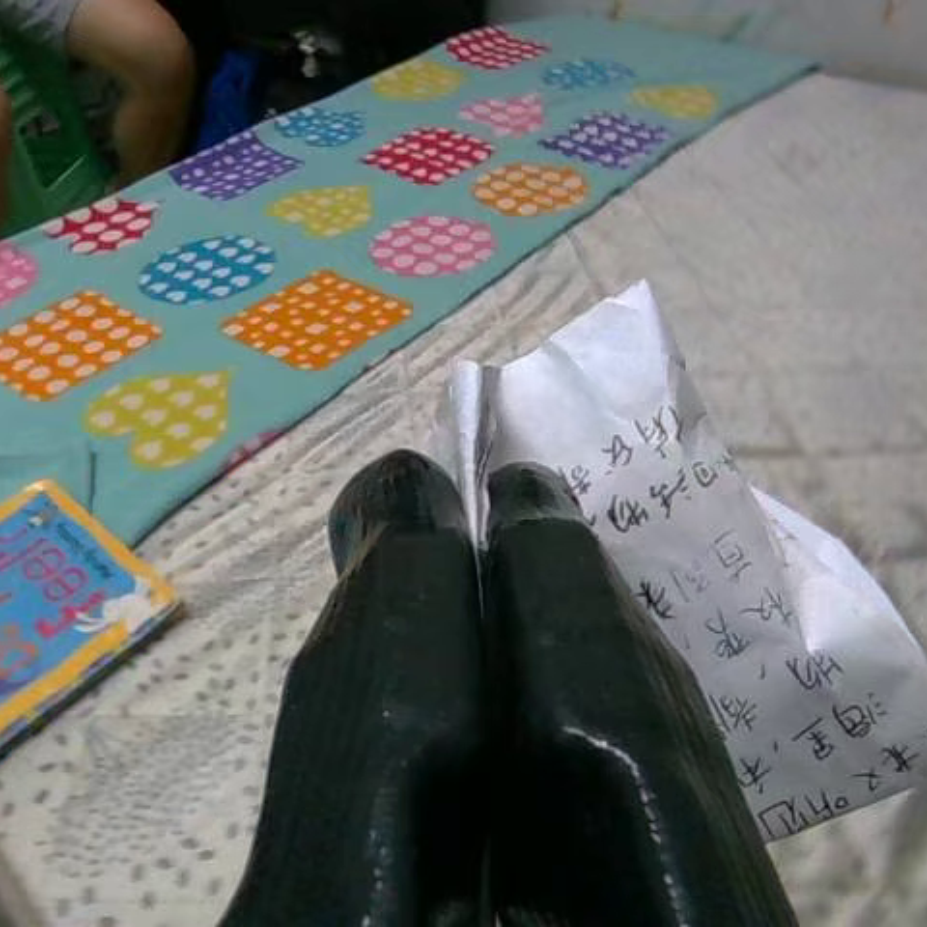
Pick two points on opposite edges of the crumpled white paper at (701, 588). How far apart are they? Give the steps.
Physical size ≈ 7.6 cm
Edges: (519, 359), (871, 802)
Size in the image = sqrt((871 - 519)^2 + (802 - 359)^2) = 566 px
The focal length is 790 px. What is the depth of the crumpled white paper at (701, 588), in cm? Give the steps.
Depth = focal length * physical size / size in the image = 790 * 7.6 / 566 = 10.6 cm
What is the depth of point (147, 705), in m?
0.442
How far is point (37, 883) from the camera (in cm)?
37.9
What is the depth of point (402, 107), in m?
1.044
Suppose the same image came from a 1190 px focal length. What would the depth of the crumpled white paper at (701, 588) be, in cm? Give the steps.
Depth = focal length * physical size / size in the image = 1190 * 7.6 / 566 = 16.0 cm
